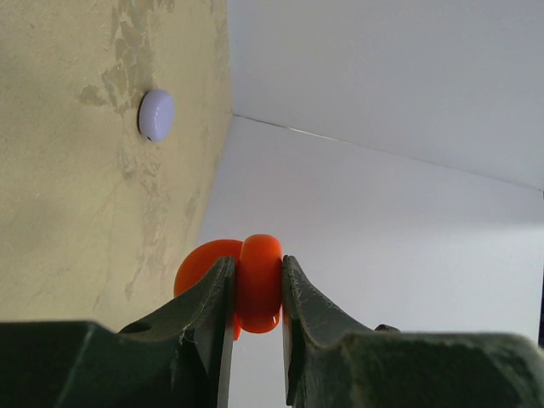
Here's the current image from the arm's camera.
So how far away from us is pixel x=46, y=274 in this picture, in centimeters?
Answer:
Maybe 21.9 cm.
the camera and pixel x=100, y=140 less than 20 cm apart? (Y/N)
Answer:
N
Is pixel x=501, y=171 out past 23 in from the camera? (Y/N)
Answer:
Y
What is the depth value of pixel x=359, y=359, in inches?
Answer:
The depth is 1.5 in.
